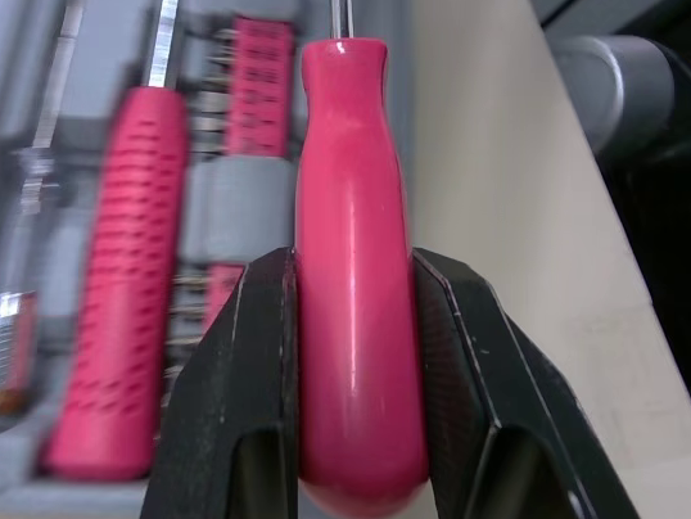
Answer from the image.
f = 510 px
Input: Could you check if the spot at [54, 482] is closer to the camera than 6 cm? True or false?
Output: false
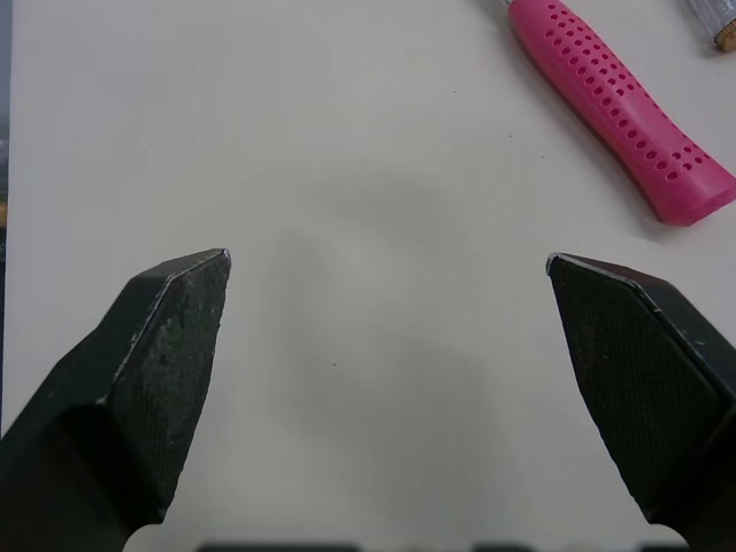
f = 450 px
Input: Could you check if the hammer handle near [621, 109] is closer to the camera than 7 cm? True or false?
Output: false
